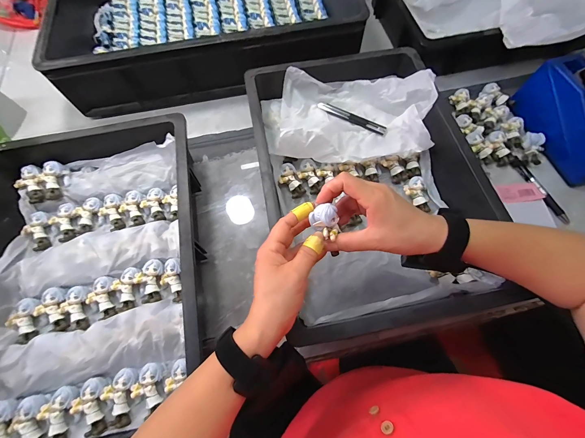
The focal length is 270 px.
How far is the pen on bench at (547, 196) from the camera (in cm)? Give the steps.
Edges: (513, 159), (569, 223)
Real size ≈ 14.2 cm
Apparent size = √((569 − 513)² + (223 − 159)²) = 85 px
Depth = focal length × real size ÷ apparent size = 270 × 14.2 ÷ 85 = 45.1 cm
